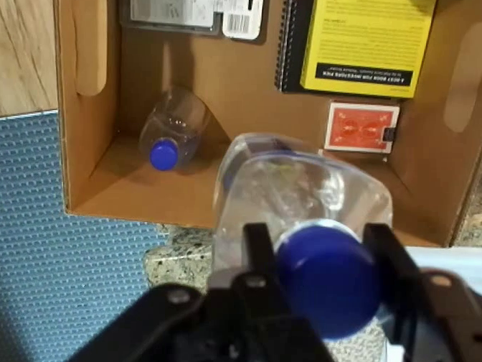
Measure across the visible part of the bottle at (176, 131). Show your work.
True size ≈ 6.6 cm
Opposite edges: (147, 118), (199, 142)
Apparent size = √((199 - 147)² + (142 - 118)²) = 57 px
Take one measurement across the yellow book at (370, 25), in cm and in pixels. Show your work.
True size ≈ 14.1 cm
Opposite edges: (313, 15), (427, 35)
Apparent size = √((427 - 313)² + (35 - 15)²) = 116 px
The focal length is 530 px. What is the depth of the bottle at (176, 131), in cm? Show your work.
Distance = focal length × true size / apparent size = 530 × 6.6 / 57 = 61.4 cm
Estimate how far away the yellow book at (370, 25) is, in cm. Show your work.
Distance = focal length × true size / apparent size = 530 × 14.1 / 116 = 64.4 cm
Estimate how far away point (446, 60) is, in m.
0.573
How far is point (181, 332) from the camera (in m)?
0.112
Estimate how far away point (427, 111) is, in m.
0.615
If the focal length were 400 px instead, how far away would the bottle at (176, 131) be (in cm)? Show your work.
Distance = focal length × true size / apparent size = 400 × 6.6 / 57 = 46.3 cm
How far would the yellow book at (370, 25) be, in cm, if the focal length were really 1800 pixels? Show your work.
Distance = focal length × true size / apparent size = 1800 × 14.1 / 116 = 218.8 cm
